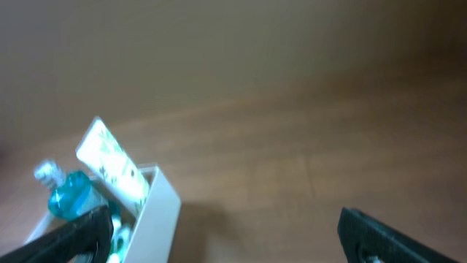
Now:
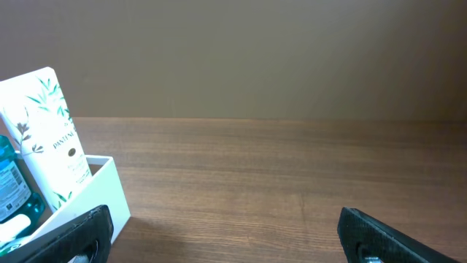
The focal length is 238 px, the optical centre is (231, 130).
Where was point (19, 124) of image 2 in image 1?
[100, 169]
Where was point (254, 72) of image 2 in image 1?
[247, 53]
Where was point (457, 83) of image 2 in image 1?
[441, 17]
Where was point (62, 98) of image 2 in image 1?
[113, 138]
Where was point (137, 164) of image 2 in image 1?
[171, 158]
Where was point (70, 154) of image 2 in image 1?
[132, 175]
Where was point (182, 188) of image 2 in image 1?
[212, 171]
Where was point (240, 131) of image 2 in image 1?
[247, 107]
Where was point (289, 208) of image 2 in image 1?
[297, 170]
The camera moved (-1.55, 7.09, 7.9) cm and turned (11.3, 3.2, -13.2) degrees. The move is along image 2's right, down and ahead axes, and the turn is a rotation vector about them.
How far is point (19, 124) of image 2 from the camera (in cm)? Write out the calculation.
Match in image 1: (100, 169)
Lens distortion: small
Corrected for the turn = (100, 169) rotated by (-11.3, -3.2, 13.2) degrees = (65, 185)
Shift in y = 185 - 124 = 61 px
Pixels from centre = 185 - 130 = 55 px
Depth = (focal length * move down - pixels from centre * move ahead) / shift = (238 * 7.09 - 55 * 7.9) / 61 = (1687.42 - 434.5) / 61 = 1252.92 / 61 = 20.5 cm
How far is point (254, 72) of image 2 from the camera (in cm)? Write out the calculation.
Match in image 1: (247, 53)
Lens distortion: small
Corrected for the turn = (247, 53) rotated by (-11.3, -3.2, 13.2) degrees = (245, 106)
Shift in y = 106 - 72 = 34 px
Pixels from centre = 106 - 130 = -24 px
Depth = (focal length * move down - pixels from centre * move ahead) / shift = (238 * 7.09 - (-24) * 7.9) / 34 = (1687.42 - (-189.6)) / 34 = 1877.02 / 34 = 55.2 cm
